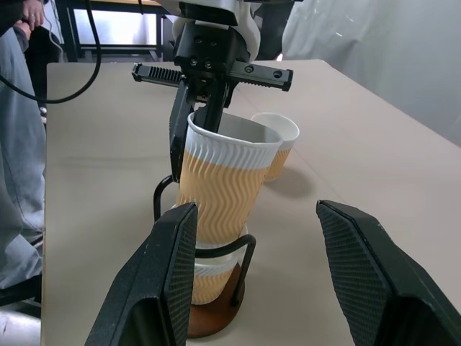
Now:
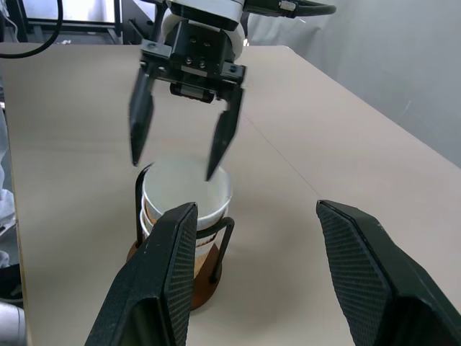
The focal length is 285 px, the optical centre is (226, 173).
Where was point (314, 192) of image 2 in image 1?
hidden
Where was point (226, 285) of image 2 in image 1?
[248, 309]
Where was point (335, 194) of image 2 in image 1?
[373, 213]
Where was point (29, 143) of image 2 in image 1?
[64, 156]
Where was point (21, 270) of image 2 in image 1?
[45, 279]
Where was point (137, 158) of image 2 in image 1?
moved
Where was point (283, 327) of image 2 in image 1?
out of view
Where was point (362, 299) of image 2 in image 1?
on the gripper
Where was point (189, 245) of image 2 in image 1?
on the gripper
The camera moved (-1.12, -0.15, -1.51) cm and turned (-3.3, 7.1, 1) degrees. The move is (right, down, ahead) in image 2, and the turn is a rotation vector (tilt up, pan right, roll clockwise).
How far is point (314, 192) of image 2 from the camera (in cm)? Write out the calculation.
Same point in image 1: hidden, so can't triangulate
Depth: about 43.8 cm
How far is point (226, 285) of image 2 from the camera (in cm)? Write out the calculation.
Same point in image 1: (248, 309)
Lens distortion: small
Without the rotation = (248, 309) rotated by (3.3, -7.1, -1) degrees = (215, 289)
Shift in x = 215 - 226 = -11 px
Pixels from centre = 215 - 226 = -11 px
Depth = (focal length * move right - pixels from centre * move ahead) / shift = (285 * (-1.12) - (-11) * (-1.51)) / (-11) = (-319.2 - 16.61) / (-11) = -335.81 / (-11) = 30.5 cm
